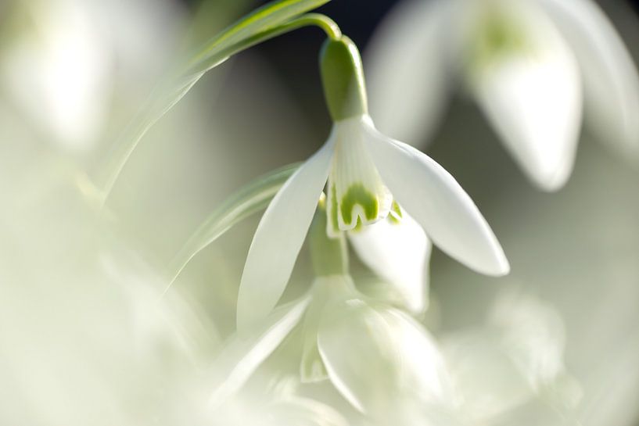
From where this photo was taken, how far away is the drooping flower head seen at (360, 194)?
The drooping flower head seen at (360, 194) sits about 119 millimetres away.
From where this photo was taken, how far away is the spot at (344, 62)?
The spot at (344, 62) sits about 123 millimetres away.
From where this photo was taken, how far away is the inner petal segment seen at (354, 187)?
The inner petal segment seen at (354, 187) sits about 119 millimetres away.
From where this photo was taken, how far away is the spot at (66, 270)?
The spot at (66, 270) sits about 105 millimetres away.
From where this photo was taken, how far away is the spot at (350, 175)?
The spot at (350, 175) sits about 119 millimetres away.
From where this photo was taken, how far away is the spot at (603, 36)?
The spot at (603, 36) sits about 141 millimetres away.
